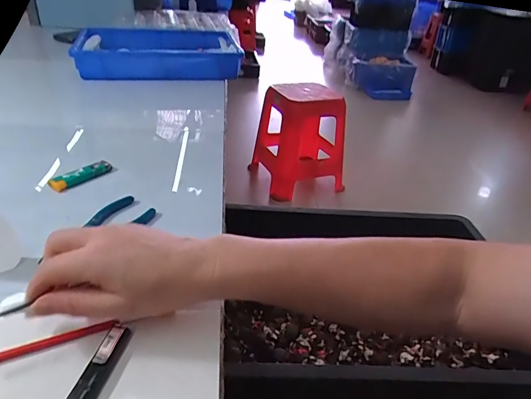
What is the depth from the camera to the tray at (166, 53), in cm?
96.9
